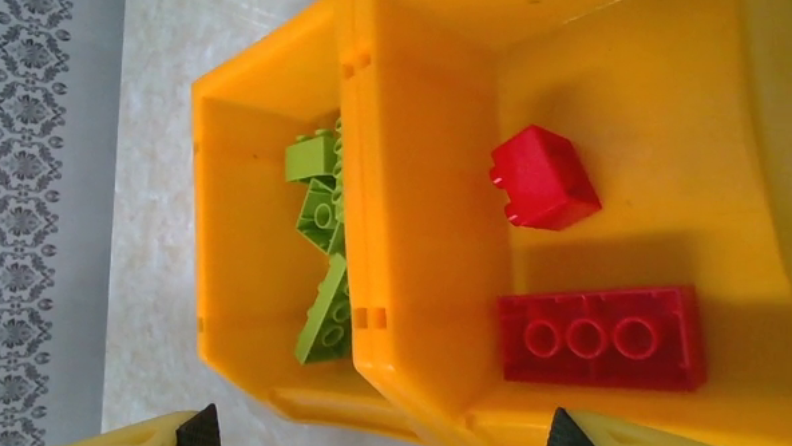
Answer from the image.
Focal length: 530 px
- Assuming the lime green lego @ (312, 158) and the red lego @ (541, 172) were identical in real size, which would cover more pixels, the lime green lego @ (312, 158) or the red lego @ (541, 172)?
- The red lego
- Does the red lego @ (541, 172) lie within pixel columns 0 to width / 2?
- No
- If the lime green lego @ (312, 158) is dragged toward the red lego @ (541, 172), which side of the lime green lego @ (312, 158) leads, right or left?
- Right
